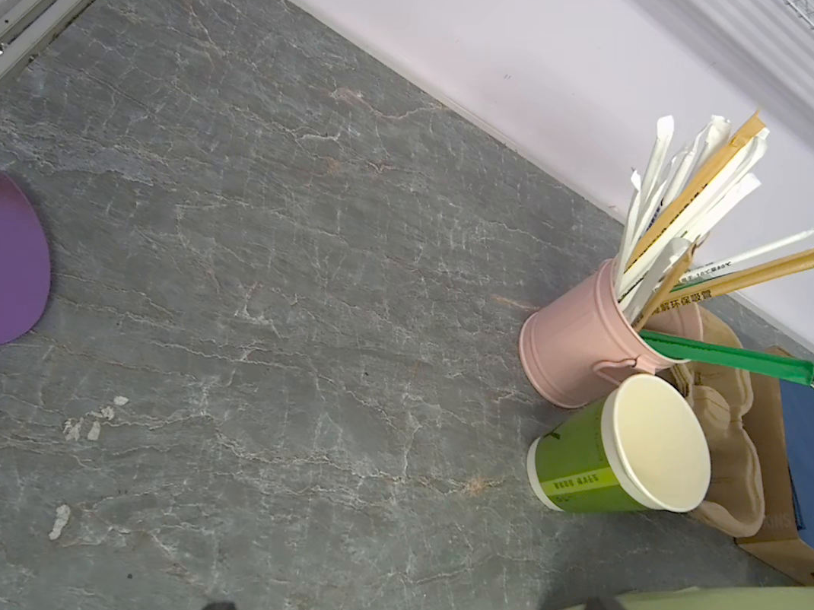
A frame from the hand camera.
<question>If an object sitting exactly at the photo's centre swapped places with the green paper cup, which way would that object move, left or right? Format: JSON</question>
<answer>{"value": "right"}</answer>
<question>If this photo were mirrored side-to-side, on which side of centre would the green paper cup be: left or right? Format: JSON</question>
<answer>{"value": "left"}</answer>
